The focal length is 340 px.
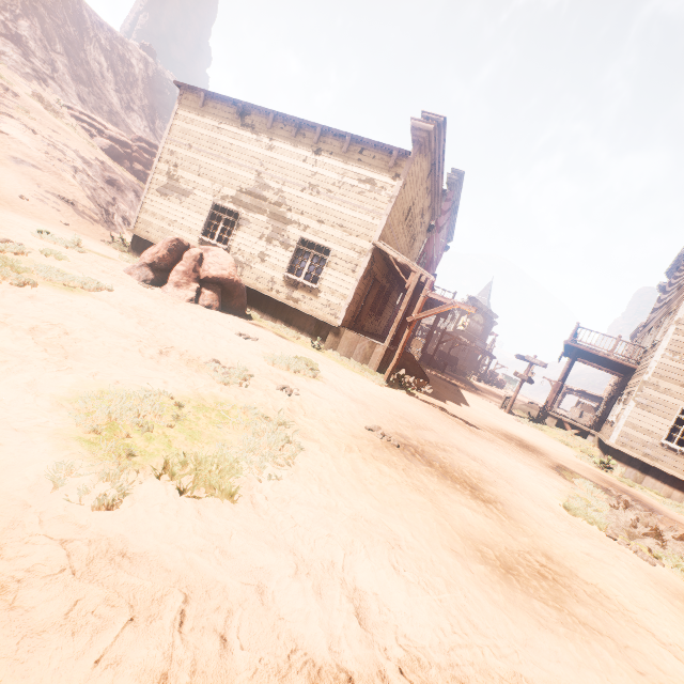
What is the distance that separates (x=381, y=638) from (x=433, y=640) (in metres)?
0.36

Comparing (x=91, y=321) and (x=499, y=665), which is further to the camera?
(x=91, y=321)

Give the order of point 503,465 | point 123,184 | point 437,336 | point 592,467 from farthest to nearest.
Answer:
point 437,336 → point 123,184 → point 592,467 → point 503,465

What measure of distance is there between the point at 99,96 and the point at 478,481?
198 ft

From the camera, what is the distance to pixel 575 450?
15.0 meters

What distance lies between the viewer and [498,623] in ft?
7.93

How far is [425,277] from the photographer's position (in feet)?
36.6

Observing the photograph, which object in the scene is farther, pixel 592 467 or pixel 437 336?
pixel 437 336

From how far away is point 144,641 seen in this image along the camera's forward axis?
1421 mm

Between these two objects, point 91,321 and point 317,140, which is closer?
point 91,321

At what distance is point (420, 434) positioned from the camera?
668cm

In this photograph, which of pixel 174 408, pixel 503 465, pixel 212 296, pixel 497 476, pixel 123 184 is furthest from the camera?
pixel 123 184

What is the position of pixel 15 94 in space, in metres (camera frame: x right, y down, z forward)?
(-22.49, -17.05, 23.56)

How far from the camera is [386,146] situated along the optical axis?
11.4m

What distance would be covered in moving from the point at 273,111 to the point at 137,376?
12.3 m

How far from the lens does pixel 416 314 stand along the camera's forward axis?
9.95 meters

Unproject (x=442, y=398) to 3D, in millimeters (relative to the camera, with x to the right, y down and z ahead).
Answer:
(3871, 2151, 13109)

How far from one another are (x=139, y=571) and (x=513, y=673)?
7.24 ft

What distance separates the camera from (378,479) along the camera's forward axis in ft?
12.9

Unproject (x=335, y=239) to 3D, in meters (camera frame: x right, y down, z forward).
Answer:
(-0.25, -3.60, 12.08)

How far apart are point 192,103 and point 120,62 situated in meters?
59.5

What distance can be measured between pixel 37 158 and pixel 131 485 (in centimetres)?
2527

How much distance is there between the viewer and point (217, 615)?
164cm
